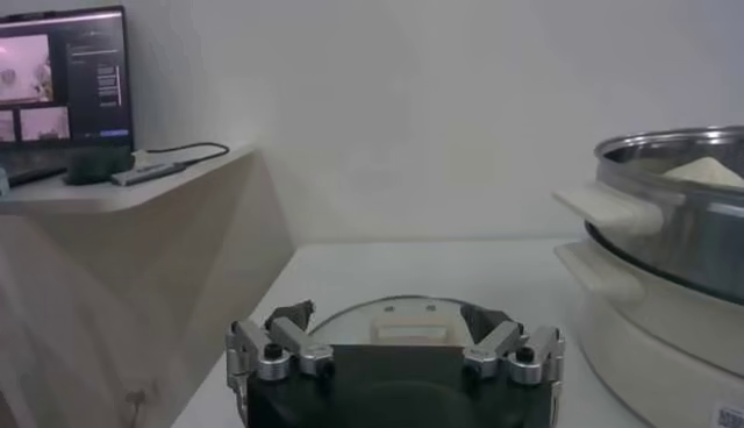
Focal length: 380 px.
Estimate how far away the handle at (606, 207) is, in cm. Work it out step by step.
Physical size ~ 8.6 cm
Edges: (562, 190), (659, 228)
Apparent size = sqrt((659 - 562)**2 + (228 - 190)**2) = 104 px
Depth = focal length * physical size / apparent size = 380 * 8.6 / 104 = 31.4 cm
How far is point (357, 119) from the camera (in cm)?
68.3
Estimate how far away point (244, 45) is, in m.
0.672
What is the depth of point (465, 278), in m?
0.583
